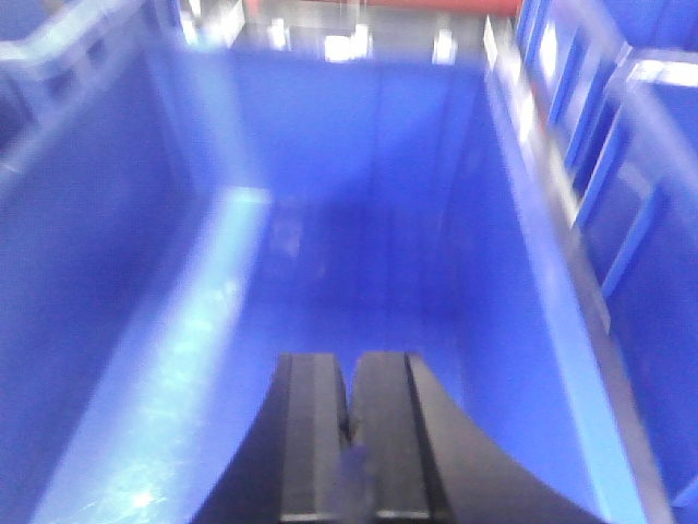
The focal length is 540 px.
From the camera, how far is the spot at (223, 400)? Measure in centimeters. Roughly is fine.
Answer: 42
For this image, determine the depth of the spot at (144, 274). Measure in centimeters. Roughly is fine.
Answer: 52
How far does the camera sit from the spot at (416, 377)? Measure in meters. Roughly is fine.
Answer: 0.10
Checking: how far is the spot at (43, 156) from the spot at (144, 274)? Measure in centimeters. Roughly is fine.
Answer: 17
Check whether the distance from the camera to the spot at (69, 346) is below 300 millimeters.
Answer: No.
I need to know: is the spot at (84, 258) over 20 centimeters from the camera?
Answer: Yes.
